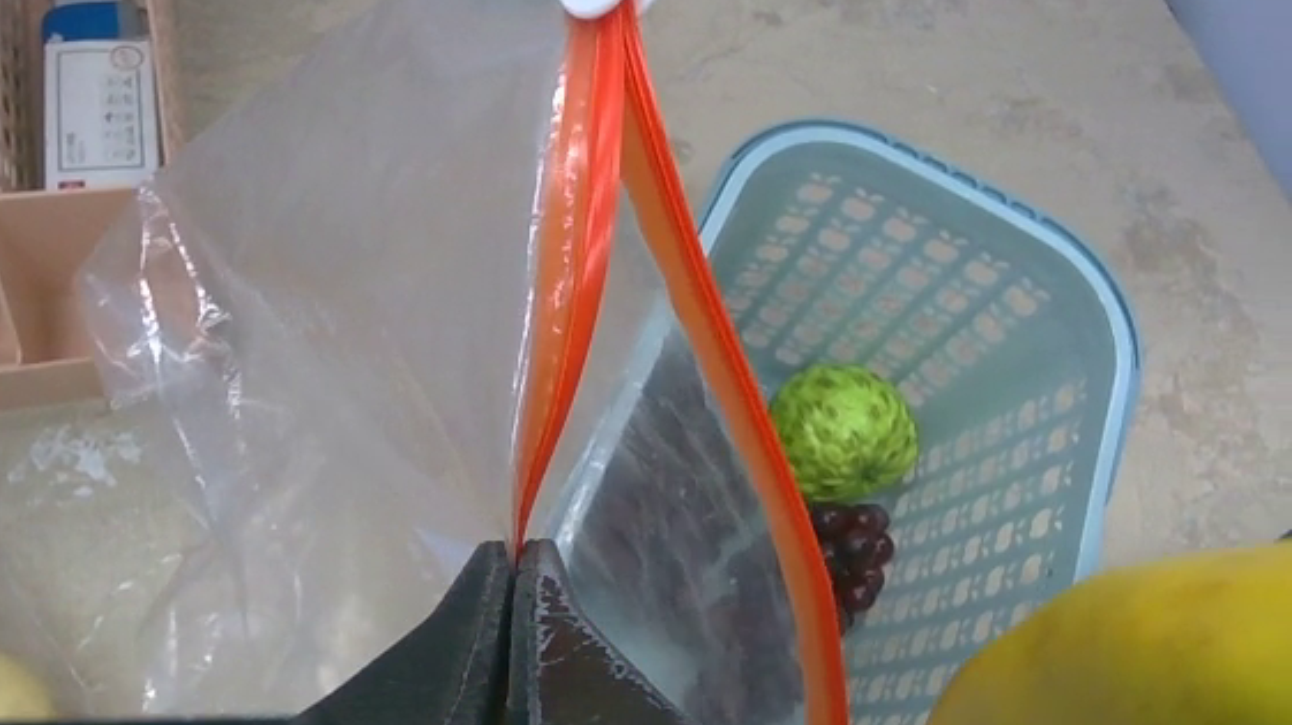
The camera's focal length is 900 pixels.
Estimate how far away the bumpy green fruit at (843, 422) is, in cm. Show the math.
Real size ≈ 7.0 cm
Endpoints: (819, 366), (873, 491)
Size in pixels = √((873 − 819)² + (491 − 366)²) = 136 px
Depth = focal length × real size / size in pixels = 900 × 7.0 / 136 = 46.3 cm
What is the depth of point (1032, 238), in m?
0.391
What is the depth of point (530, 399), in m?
0.132
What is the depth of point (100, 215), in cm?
41.8
